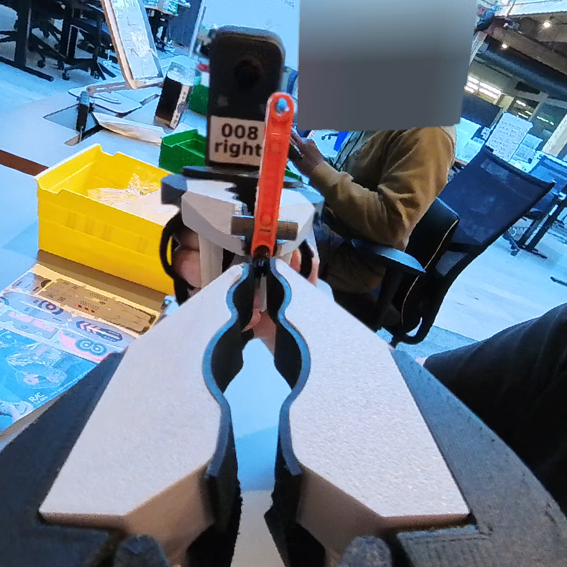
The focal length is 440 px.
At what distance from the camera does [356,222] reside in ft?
4.069

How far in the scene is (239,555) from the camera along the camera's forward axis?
1.141 feet

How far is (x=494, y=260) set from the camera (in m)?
4.710

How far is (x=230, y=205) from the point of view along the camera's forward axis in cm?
18.1

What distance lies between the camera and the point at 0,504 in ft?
0.204

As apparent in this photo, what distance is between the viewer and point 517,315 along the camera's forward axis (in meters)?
3.523

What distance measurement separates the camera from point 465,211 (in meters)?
1.547

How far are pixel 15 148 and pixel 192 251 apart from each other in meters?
0.807

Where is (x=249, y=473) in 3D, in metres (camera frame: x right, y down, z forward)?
(-0.034, 0.187, 0.421)

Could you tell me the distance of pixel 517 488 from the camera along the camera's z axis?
2.67 inches

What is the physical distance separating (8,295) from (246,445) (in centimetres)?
31.7

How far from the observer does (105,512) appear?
6.2 centimetres

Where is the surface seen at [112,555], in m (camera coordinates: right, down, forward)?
(-0.023, 0.037, 0.057)

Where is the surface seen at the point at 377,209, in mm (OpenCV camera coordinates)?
(248, -192, 1215)
